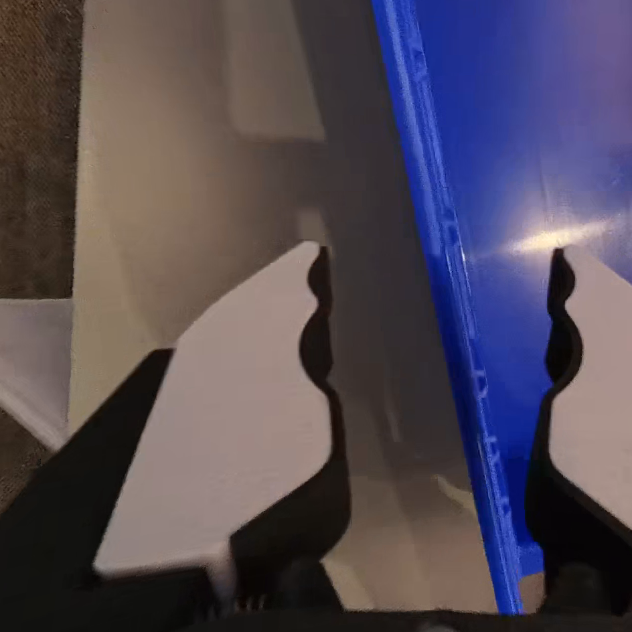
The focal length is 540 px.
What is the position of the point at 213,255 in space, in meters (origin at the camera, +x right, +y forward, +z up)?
(-0.038, 0.238, 0.026)

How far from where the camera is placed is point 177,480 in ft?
0.253

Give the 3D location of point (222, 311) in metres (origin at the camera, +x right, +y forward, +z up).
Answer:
(-0.016, 0.108, 0.001)

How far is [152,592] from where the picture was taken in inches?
2.59

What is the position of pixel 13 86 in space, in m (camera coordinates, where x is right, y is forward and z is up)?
(-0.454, 0.970, 0.370)

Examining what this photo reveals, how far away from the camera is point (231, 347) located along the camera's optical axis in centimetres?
9.9

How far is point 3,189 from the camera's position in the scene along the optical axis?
1.029m

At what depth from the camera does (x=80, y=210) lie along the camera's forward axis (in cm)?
24.0

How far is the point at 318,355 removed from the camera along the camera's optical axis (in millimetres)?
104

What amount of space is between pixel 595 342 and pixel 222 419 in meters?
0.062

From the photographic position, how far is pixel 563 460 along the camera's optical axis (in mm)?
68

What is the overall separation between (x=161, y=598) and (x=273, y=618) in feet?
0.047

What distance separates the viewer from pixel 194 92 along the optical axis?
0.218 meters

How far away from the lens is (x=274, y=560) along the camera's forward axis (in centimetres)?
7.2
